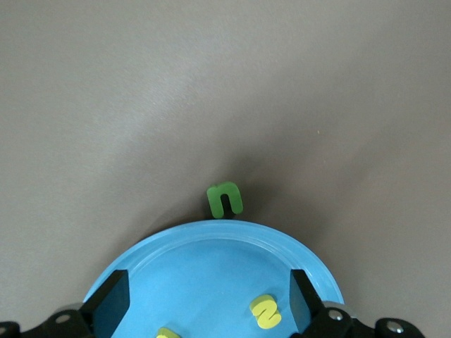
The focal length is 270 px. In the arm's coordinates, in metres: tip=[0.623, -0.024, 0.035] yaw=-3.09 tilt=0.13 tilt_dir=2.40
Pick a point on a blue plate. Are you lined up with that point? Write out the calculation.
Blue plate: at (198, 274)
Going straight down, the gripper lands at: (208, 247)
Error right in the picture ≈ -0.009 m
Error up in the picture ≈ -0.022 m
Picture right, in the arm's axes = (cos(yaw), sin(yaw)) = (cos(-3.09), sin(-3.09)) = (-0.999, -0.052)
Picture up, in the arm's axes = (-sin(yaw), cos(yaw)) = (0.052, -0.999)
Move = error right × picture right + error up × picture up = -0.009 × (-0.999, -0.052) + (-0.022) × (0.052, -0.999) = (0.008, 0.022) m
Goal = tip + move = (0.623, -0.024) + (0.008, 0.022) = (0.631, -0.002) m
Length of the move = √(0.008² + 0.022²) = 0.023 m
Lined up (within 0.02 m)? 0.023 ≥ 0.02, so no
